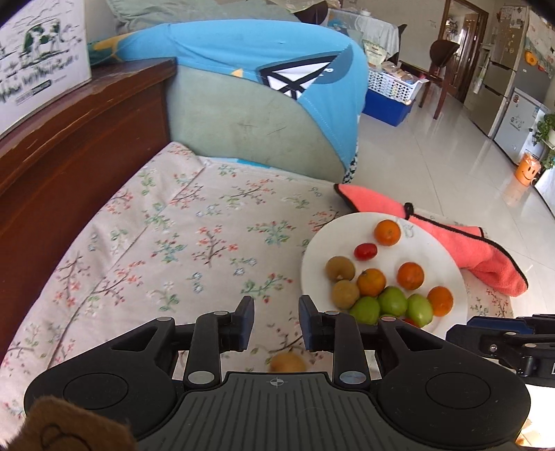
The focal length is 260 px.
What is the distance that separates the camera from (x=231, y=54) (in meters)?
0.294

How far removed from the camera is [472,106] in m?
2.384

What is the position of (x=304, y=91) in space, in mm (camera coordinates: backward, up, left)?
(-316, 205, -37)

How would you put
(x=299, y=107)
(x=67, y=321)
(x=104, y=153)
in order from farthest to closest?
(x=299, y=107) > (x=104, y=153) > (x=67, y=321)

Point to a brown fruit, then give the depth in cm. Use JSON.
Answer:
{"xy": [287, 363], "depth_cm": 18.9}

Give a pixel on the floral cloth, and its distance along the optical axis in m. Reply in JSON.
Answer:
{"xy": [180, 250], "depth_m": 0.282}

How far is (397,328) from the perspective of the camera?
8.6 centimetres

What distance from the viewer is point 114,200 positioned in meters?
0.273

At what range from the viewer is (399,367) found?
6.1cm

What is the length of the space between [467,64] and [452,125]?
2.594m

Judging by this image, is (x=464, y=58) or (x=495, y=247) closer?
(x=495, y=247)

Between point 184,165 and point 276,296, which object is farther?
point 184,165

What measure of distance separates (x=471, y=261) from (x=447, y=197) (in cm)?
94.1

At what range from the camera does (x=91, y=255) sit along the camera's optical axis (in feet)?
0.765

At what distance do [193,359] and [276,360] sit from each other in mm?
141

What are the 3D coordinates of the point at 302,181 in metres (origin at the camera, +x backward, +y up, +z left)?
(-0.394, 0.090, -0.038)

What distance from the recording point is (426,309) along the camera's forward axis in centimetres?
22.1

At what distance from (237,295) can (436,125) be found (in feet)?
7.581

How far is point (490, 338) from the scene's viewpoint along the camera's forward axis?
4.39 inches
